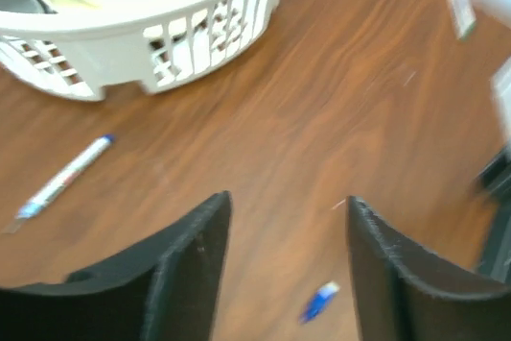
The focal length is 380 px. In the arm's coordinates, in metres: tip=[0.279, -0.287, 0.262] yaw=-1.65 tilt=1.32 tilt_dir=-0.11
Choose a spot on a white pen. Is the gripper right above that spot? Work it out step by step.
White pen: pixel (59, 182)
Where the gripper would land: (266, 282)
Error right in the picture ≈ -0.211 m
Error up in the picture ≈ 0.088 m
Picture right, in the arm's axes = (cos(yaw), sin(yaw)) = (cos(-1.65), sin(-1.65)) = (-0.079, -0.997)
Picture up, in the arm's axes = (-sin(yaw), cos(yaw)) = (0.997, -0.079)
Move = error right × picture right + error up × picture up = -0.211 × (-0.079, -0.997) + 0.088 × (0.997, -0.079) = (0.104, 0.203) m
Goal = tip + move = (0.279, -0.287) + (0.104, 0.203) = (0.383, -0.084) m
Distance to move = √(0.104² + 0.203²) = 0.228 m
Lined up (within 0.02 m)? 0.228 ≥ 0.02, so no
